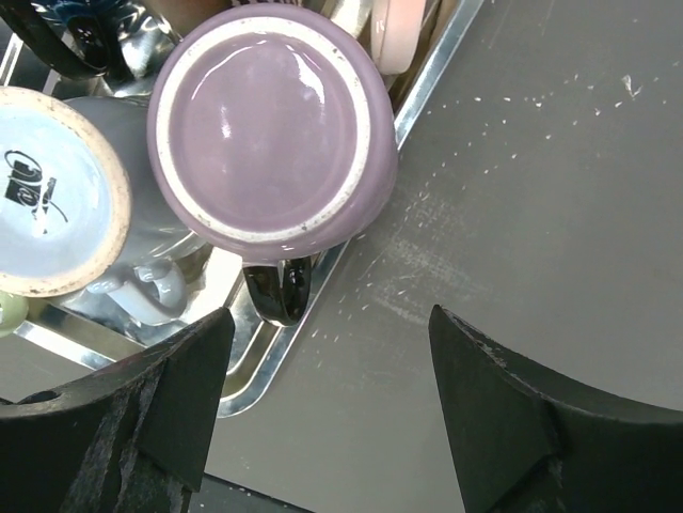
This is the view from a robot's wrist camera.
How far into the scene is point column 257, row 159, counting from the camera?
13.6 cm

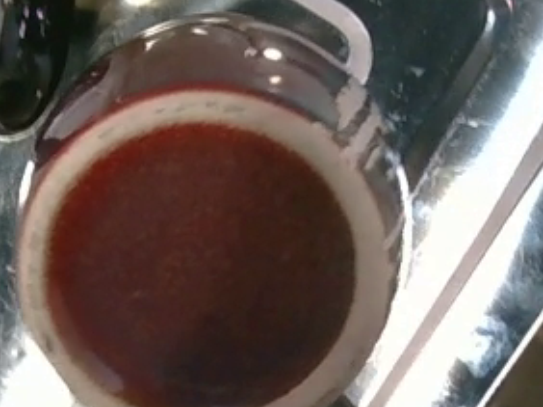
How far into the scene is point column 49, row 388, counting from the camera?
17.6 cm

